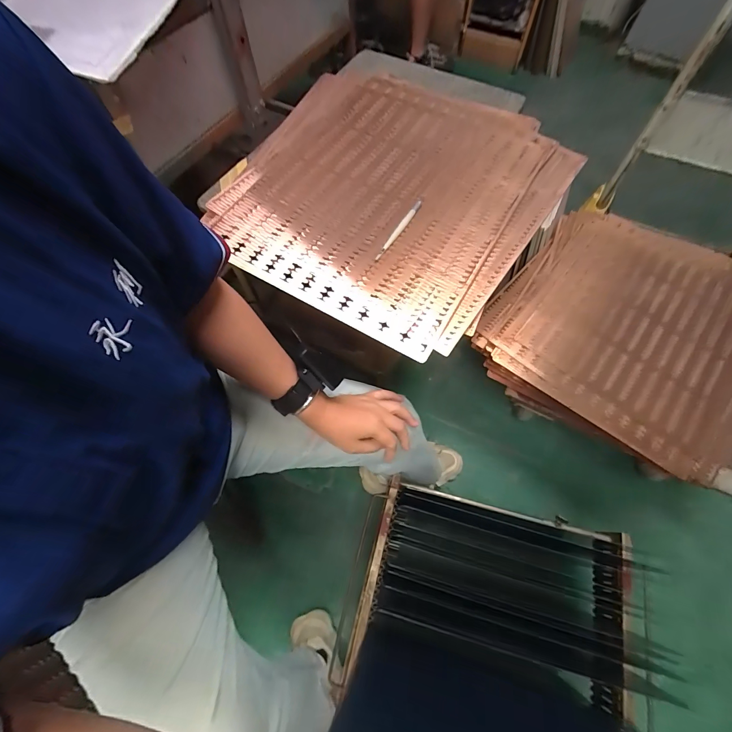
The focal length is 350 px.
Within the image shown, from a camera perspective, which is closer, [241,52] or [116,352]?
[116,352]

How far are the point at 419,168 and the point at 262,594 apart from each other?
94.9 cm

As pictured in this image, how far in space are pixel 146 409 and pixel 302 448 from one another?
0.957 feet

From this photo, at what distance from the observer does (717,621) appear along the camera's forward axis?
781mm

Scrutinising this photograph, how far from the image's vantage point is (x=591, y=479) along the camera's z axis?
0.93m

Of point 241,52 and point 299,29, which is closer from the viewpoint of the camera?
point 241,52

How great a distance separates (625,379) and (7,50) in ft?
2.93

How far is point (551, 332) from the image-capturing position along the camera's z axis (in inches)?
29.59

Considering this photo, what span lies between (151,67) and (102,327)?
1.751 ft

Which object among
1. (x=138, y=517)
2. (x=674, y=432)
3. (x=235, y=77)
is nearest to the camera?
(x=138, y=517)

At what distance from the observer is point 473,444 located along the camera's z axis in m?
0.95

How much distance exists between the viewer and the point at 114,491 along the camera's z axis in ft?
0.73

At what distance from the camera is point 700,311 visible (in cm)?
76.9

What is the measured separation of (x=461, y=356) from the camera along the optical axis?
100.5 centimetres

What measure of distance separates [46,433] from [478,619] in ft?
2.18

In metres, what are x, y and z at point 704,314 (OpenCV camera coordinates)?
(0.737, -0.112, 0.762)

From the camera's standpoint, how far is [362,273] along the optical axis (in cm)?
51.1

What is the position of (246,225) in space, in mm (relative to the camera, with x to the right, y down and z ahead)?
(-190, -223, 558)

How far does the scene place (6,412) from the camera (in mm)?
165

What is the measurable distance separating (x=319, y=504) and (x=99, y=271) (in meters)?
0.80

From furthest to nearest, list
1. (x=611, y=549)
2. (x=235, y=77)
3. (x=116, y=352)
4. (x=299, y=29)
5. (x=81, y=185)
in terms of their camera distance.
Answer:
1. (x=299, y=29)
2. (x=235, y=77)
3. (x=611, y=549)
4. (x=116, y=352)
5. (x=81, y=185)

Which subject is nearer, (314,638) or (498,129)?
(498,129)

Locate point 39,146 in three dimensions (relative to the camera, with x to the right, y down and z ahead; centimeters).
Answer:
(-15.1, -10.2, 16.2)
